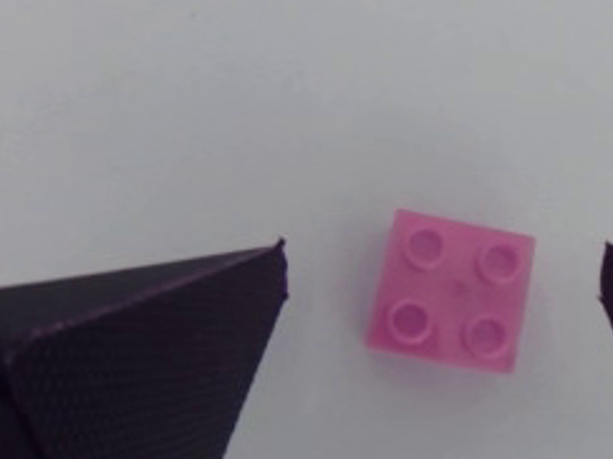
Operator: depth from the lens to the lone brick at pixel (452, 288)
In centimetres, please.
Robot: 12.1 cm
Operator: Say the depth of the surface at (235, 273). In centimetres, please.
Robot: 9.6 cm
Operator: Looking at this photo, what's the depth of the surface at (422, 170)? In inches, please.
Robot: 5.6 in
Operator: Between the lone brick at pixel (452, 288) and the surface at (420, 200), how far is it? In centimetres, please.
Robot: 2.8 cm
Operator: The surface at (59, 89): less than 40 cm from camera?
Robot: yes
